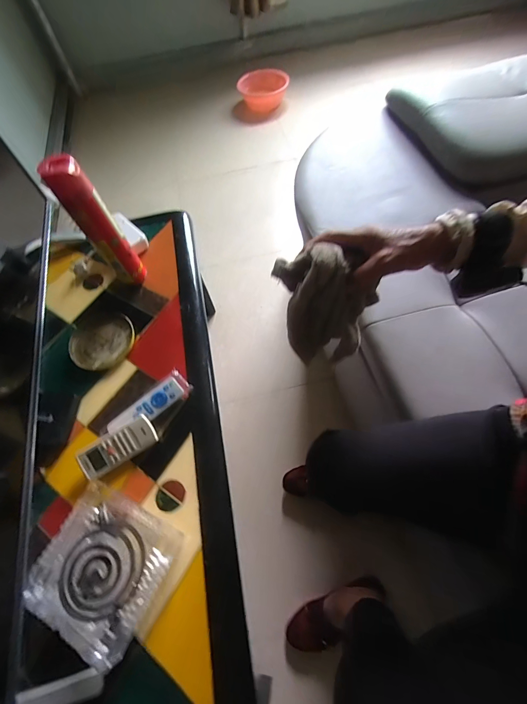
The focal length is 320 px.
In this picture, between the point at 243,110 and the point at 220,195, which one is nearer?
the point at 220,195

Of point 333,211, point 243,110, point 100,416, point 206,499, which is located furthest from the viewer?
point 243,110

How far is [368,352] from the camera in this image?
608 mm

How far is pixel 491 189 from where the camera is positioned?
0.860 meters

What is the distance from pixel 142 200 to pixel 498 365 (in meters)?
1.814

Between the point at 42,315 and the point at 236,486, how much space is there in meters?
0.651

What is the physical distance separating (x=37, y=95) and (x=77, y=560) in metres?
2.251

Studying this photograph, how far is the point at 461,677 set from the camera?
378mm

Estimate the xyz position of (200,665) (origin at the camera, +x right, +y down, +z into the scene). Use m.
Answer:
(-0.085, 0.426, 0.441)

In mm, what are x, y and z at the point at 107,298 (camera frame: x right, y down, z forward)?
(-365, -124, 758)

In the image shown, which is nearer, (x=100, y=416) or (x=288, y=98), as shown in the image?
(x=100, y=416)

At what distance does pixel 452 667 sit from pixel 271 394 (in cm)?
75.1

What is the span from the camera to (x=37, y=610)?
460 millimetres

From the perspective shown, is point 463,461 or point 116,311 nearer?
point 463,461

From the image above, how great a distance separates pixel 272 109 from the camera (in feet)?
6.695

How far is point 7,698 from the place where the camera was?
1.384ft

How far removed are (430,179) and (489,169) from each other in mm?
176

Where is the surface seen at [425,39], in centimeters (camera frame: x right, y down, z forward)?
(101.1, -194.7, 202.7)

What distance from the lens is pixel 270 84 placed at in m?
1.870

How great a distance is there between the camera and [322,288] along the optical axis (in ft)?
1.333

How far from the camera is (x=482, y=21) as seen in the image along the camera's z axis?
1892mm

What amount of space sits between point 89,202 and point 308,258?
44.2cm

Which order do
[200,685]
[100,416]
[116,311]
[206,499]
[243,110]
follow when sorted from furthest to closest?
[243,110], [116,311], [100,416], [206,499], [200,685]
